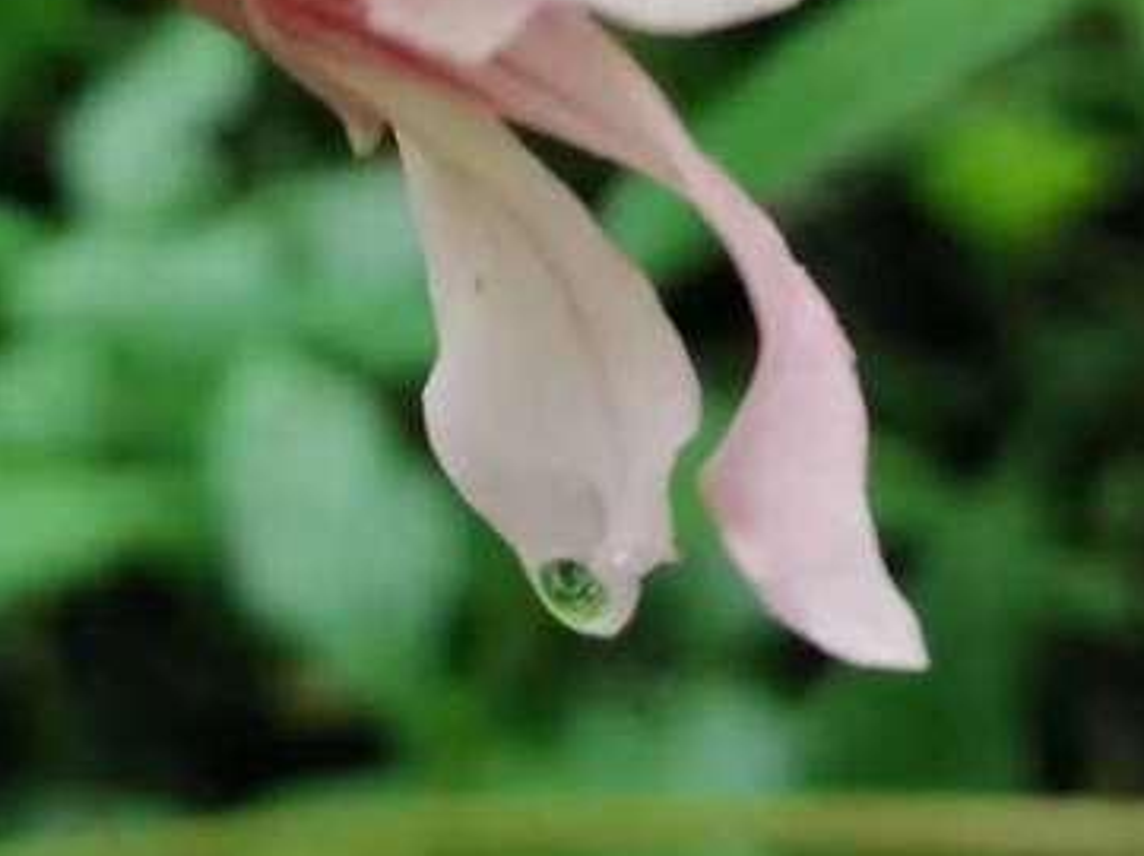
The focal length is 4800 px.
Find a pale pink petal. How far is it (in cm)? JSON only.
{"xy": [793, 372], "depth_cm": 9.6}
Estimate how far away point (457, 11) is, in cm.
9.4
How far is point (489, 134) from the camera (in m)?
0.10
